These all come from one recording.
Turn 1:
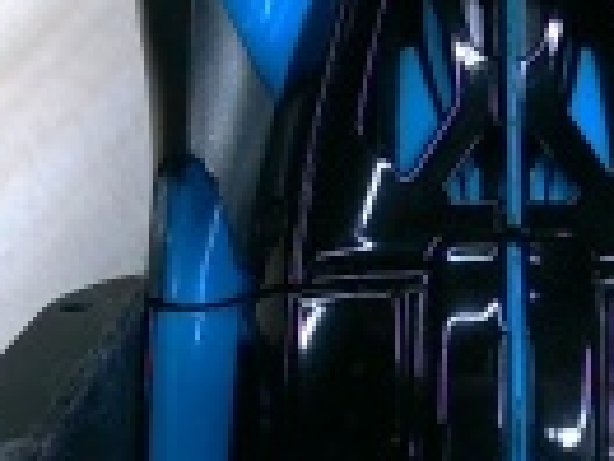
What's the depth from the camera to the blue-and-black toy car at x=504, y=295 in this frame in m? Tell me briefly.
About 0.074 m from the camera.
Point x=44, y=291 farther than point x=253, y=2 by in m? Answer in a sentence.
Depth difference is 0.048 m.
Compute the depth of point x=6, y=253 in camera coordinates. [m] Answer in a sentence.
The camera is 0.134 m from point x=6, y=253.
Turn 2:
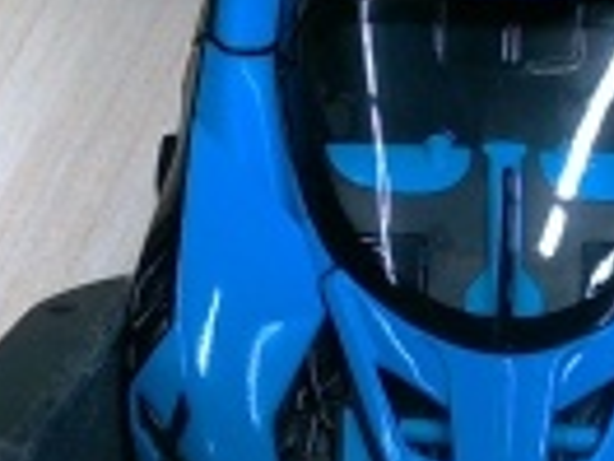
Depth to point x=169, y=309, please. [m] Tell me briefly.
Roughly 0.082 m from the viewpoint.
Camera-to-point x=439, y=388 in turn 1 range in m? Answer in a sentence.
It's roughly 0.073 m from the lens.
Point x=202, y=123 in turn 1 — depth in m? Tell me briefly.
0.083 m, roughly.
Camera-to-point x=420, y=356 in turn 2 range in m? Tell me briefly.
Roughly 0.077 m from the viewpoint.
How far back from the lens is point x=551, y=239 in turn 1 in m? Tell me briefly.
Maybe 0.076 m.
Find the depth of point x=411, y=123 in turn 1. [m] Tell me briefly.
Somewhere near 0.080 m.
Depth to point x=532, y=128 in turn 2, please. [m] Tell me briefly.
Roughly 0.083 m from the viewpoint.
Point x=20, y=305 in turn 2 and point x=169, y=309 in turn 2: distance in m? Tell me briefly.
Somewhere around 0.043 m.
